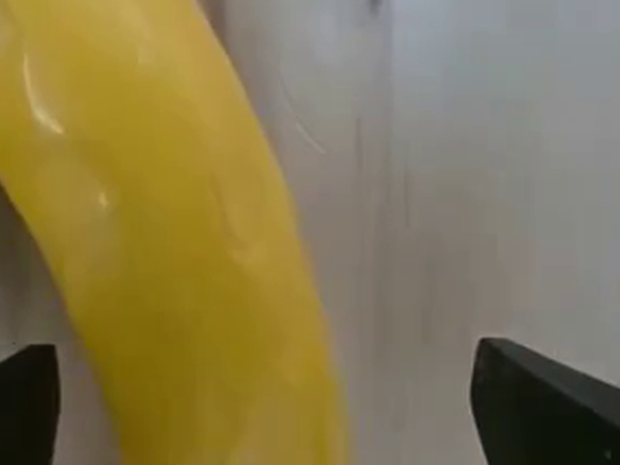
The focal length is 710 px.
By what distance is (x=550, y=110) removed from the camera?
132mm

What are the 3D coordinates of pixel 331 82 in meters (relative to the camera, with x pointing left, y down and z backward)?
(-0.003, -0.025, -0.123)

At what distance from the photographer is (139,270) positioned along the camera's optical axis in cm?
8.9

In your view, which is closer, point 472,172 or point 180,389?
point 180,389

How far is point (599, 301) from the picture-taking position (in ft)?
0.459

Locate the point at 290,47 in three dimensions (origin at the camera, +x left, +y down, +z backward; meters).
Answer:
(0.004, -0.031, -0.121)

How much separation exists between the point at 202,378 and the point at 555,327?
0.075 meters

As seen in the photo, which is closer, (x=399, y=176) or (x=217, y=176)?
(x=217, y=176)

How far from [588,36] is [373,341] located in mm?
64

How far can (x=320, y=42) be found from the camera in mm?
122

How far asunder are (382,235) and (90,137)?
61 millimetres

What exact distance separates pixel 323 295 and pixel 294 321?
0.112ft

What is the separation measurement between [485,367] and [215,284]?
41mm

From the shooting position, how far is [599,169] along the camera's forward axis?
135 mm

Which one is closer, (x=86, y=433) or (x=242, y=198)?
(x=242, y=198)

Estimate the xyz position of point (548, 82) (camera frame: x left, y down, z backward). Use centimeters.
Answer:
(-4.0, -2.6, -13.1)

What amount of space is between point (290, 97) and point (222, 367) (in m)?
0.051

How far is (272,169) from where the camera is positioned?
99mm

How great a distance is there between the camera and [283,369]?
9.5 centimetres

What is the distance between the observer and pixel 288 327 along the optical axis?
9.5cm

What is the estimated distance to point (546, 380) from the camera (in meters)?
0.094
